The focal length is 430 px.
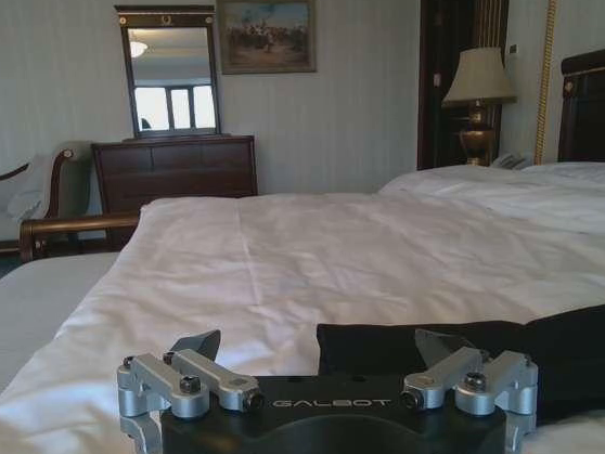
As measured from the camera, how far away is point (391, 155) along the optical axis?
400.9 centimetres

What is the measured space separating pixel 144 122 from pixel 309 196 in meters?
2.313

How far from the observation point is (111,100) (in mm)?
3389

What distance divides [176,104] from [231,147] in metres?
0.702

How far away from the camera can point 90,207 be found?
11.034 ft

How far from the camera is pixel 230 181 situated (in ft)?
10.668

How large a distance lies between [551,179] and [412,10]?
9.922ft

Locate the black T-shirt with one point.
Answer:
[554, 349]

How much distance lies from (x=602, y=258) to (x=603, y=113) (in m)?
1.631

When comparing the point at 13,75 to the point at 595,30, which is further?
the point at 13,75

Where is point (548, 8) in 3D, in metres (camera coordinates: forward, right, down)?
(2.416, 1.360, -1.214)

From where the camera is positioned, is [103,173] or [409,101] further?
[409,101]

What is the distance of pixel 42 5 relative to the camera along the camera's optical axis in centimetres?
316.4

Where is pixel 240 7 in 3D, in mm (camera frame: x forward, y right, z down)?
(3470, -501, -1766)

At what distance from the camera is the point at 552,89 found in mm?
2407

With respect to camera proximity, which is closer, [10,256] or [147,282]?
[147,282]

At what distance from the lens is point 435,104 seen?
3.850 meters

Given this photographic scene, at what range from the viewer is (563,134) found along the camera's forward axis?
2.281m
